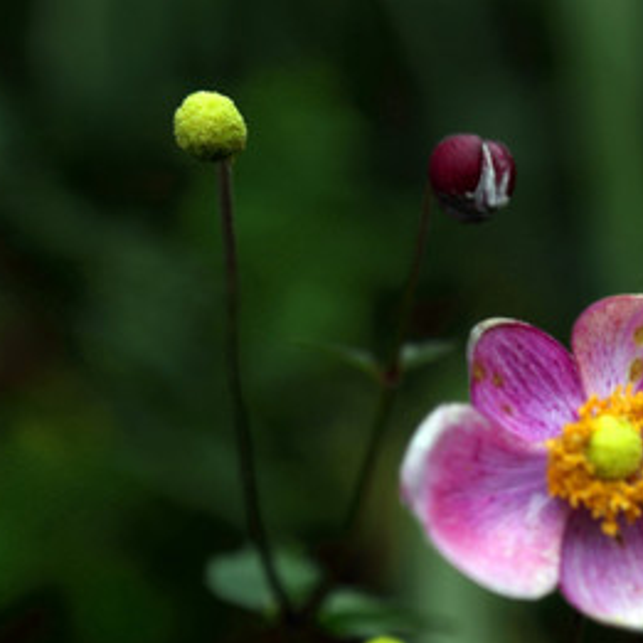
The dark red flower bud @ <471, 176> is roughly 0.011 m across.
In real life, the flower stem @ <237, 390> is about 0.057 m long.
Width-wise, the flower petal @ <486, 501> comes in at 0.017 m.
